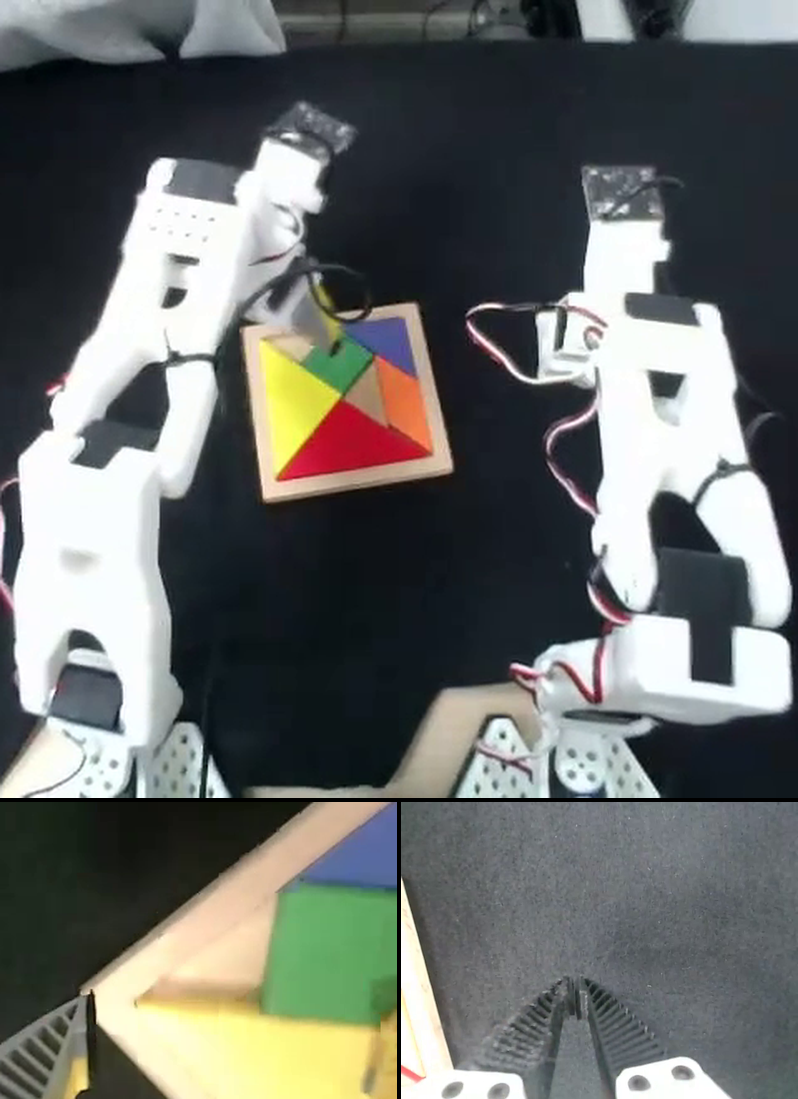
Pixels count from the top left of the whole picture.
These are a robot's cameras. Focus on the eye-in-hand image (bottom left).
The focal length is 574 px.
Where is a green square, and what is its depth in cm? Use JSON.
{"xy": [346, 947], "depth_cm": 13.8}
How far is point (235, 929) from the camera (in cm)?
14.1
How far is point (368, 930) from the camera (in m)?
0.136
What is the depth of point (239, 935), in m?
0.142
